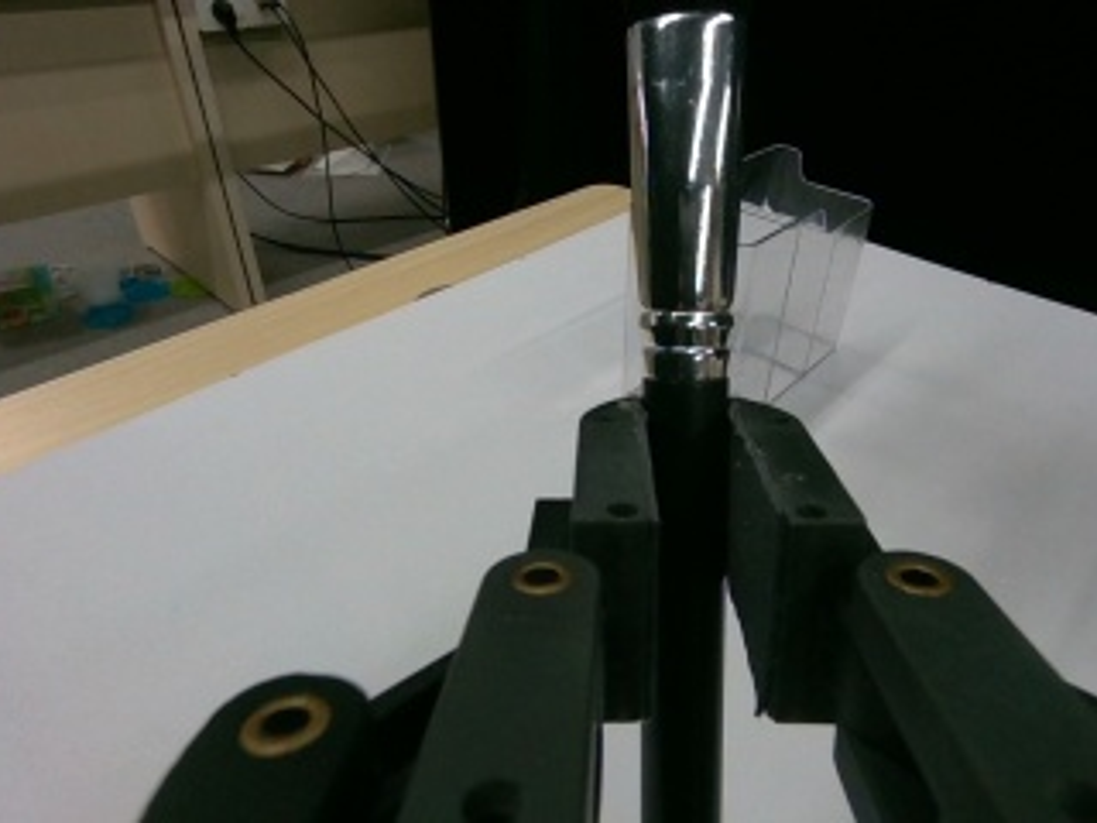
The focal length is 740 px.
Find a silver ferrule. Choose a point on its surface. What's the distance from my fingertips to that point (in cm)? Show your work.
Where the fingertips would meet: at (691, 454), depth ≈ 11.2 cm
Silver ferrule: at (680, 42), depth ≈ 8.0 cm
Forward = object depth − fingertip depth = 8.0 − 11.2 = -3.2 cm
Right of the fingertips ≈ -0.4 cm
Down from the fingertips ≈ -4.6 cm
Distance = √(forward² + right² + down²) = √((-3.2)² + (-0.4)² + (-4.6)²) = 5.6 cm
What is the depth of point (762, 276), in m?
0.301
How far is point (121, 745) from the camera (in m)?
0.215
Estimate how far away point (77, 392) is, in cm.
38.4
